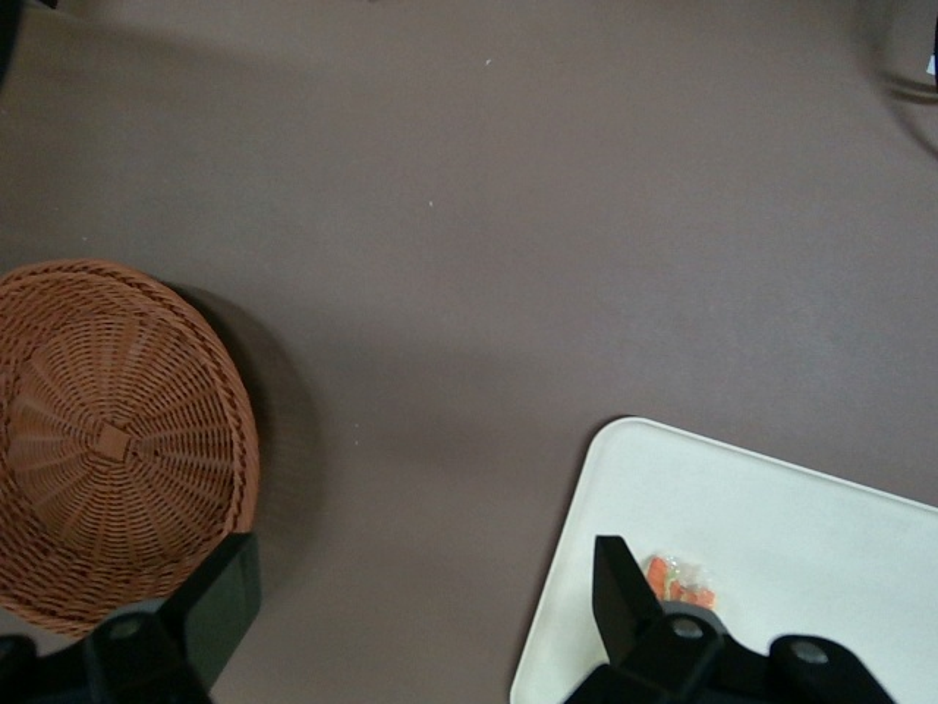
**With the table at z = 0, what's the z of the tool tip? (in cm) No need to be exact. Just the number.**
28

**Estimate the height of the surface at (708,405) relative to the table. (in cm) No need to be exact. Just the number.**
0

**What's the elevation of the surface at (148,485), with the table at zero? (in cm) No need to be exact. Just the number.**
2

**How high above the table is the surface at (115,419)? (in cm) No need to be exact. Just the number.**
2

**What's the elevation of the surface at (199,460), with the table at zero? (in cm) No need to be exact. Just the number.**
2

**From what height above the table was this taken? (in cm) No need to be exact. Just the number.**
43

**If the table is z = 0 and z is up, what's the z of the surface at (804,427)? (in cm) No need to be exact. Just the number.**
0

